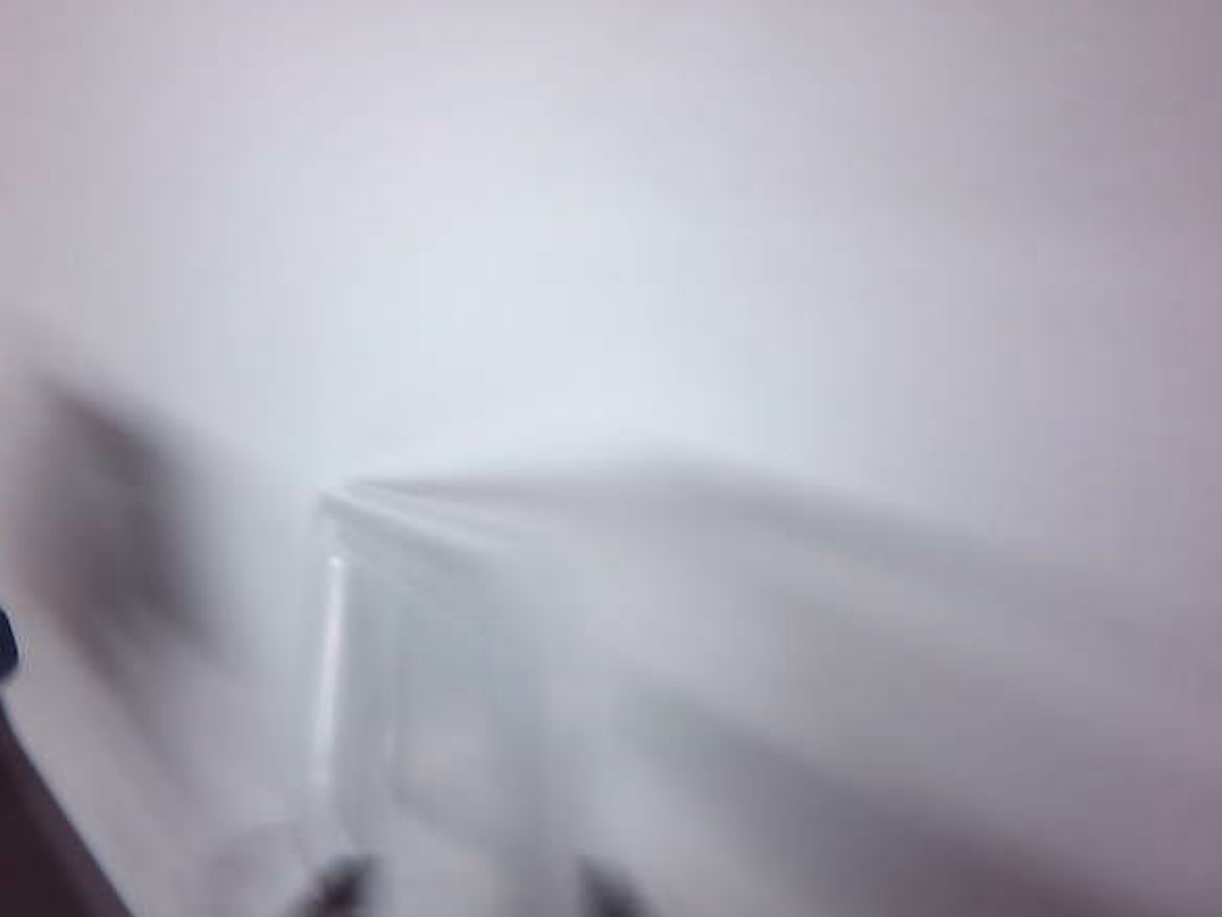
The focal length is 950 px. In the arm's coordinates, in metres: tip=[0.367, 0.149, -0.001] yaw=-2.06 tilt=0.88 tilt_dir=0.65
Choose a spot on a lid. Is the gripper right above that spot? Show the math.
Lid: at (417, 528)
Spot straight below the gripper: (764, 732)
Gap right in the image ≈ -0.083 m
Gap up in the image ≈ 0.010 m
Image right, in the arm's axes = (cos(yaw), sin(yaw)) = (cos(-2.06), sin(-2.06)) = (-0.470, -0.883)
Image up, in the arm's axes = (-sin(yaw), cos(yaw)) = (0.883, -0.470)
Move = gap right · image right + gap up · image up = -0.083 · (-0.470, -0.883) + 0.010 · (0.883, -0.470) = (0.048, 0.069) m
Target = tip + move = (0.367, 0.149) + (0.048, 0.069) = (0.415, 0.218) m
Distance to move = √(0.048² + 0.069²) = 0.084 m
Lined up (within 0.02 m)? 0.084 ≥ 0.02, so no
